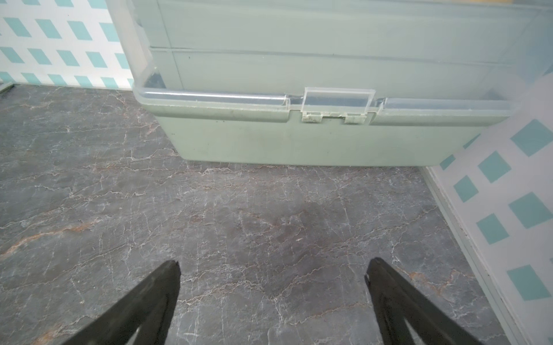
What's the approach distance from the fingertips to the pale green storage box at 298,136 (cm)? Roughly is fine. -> 17 centimeters
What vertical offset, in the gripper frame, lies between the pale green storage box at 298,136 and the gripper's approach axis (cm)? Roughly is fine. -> 1 centimeter up
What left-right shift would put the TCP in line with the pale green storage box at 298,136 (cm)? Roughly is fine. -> 3 centimeters to the right
